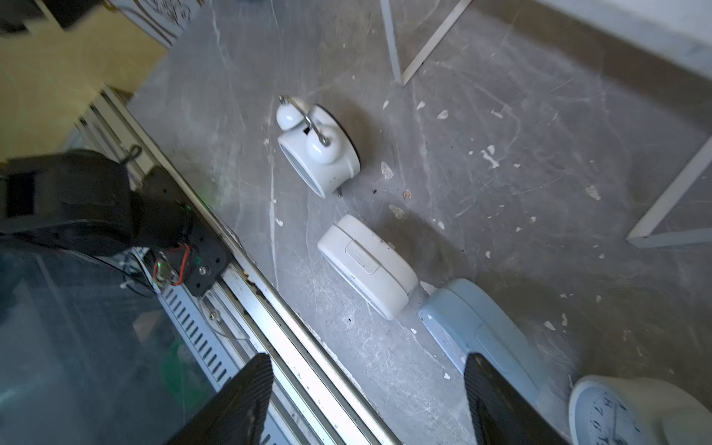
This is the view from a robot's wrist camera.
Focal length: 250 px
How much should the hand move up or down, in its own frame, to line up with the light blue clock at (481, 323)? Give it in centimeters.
Down 5 centimetres.

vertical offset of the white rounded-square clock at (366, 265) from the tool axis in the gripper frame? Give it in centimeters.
Down 3 centimetres.

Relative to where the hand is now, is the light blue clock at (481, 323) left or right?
Right.

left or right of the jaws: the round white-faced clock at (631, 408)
Right.

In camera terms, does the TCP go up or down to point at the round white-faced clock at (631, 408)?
Down.

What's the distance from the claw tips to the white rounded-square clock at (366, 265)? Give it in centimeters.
Roughly 11 centimetres.

